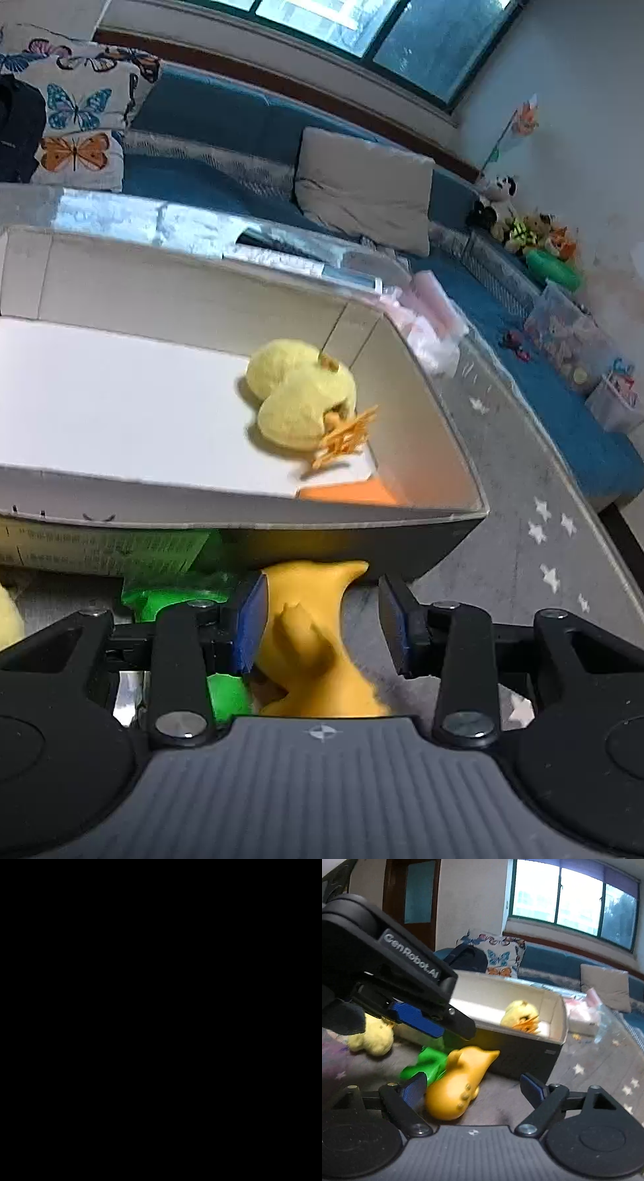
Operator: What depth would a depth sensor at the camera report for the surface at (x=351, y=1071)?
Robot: around 199 mm
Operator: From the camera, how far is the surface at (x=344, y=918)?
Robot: around 55 mm
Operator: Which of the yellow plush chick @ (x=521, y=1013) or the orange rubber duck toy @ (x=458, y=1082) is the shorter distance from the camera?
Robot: the orange rubber duck toy
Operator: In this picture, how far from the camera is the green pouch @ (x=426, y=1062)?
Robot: around 208 mm
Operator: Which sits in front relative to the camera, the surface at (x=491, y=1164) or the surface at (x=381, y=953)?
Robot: the surface at (x=491, y=1164)
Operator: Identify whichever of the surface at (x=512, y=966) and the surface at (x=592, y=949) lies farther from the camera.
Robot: the surface at (x=592, y=949)
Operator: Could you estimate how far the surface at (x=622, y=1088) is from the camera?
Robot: around 218 mm
